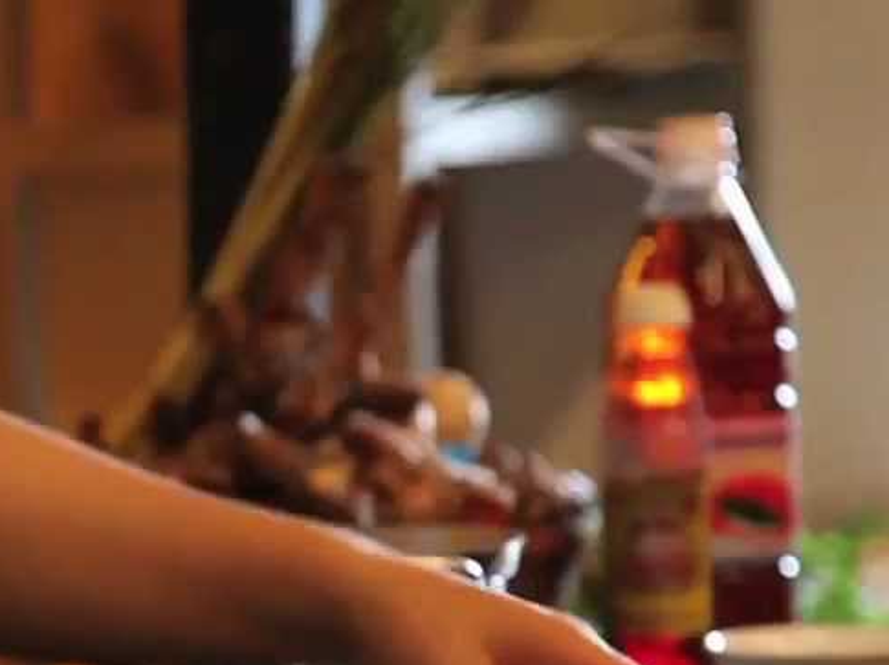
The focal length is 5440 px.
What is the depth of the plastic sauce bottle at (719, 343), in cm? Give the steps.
Edges: (687, 114), (703, 632)
Physical size ≈ 26.6 cm
Size in the image = √((703 - 687)² + (632 - 114)²) = 518 px
Distance = focal length × physical size / size in the image = 5440 × 26.6 / 518 = 279.4 cm
